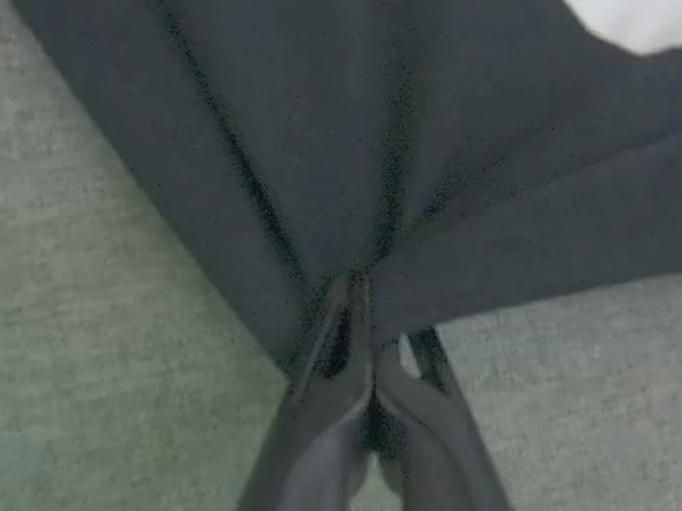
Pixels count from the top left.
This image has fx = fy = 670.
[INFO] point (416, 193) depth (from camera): 117 millimetres.
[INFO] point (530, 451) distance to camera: 123 millimetres.
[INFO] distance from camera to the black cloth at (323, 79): 113 millimetres.
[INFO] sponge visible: NO.
